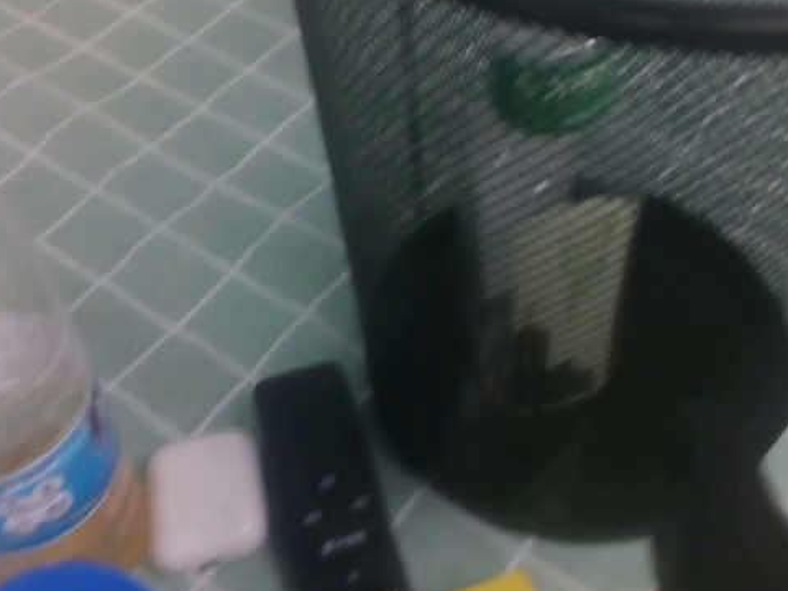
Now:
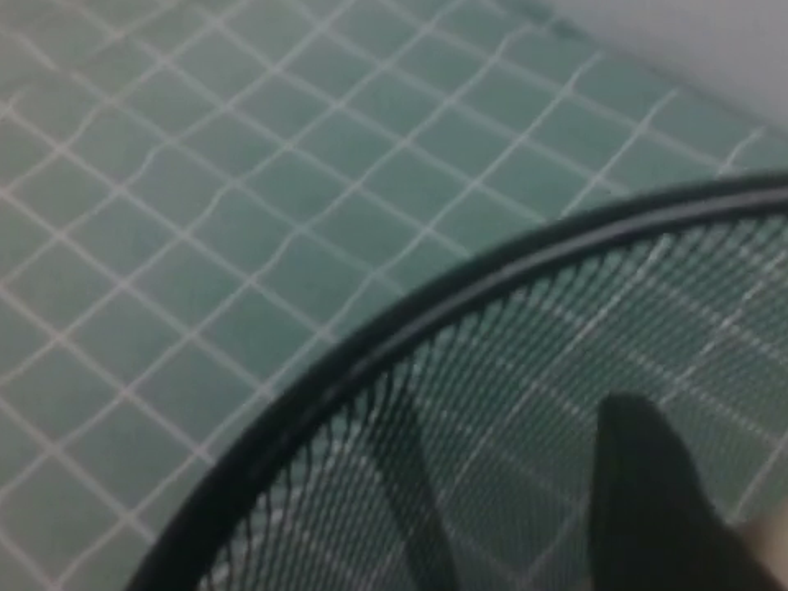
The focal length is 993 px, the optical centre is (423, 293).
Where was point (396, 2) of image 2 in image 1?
out of view
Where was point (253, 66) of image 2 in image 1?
out of view
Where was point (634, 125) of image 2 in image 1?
out of view
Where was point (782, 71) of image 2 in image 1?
out of view
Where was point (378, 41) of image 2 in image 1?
out of view
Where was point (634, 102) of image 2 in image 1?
out of view
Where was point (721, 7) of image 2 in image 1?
out of view
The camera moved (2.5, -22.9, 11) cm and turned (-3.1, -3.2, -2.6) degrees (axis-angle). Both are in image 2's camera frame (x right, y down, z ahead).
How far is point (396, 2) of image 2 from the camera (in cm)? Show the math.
Same point in image 1: out of view, so can't triangulate
Estimated depth: about 64.1 cm
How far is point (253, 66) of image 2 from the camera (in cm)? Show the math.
Same point in image 1: out of view, so can't triangulate
Estimated depth: about 60.9 cm
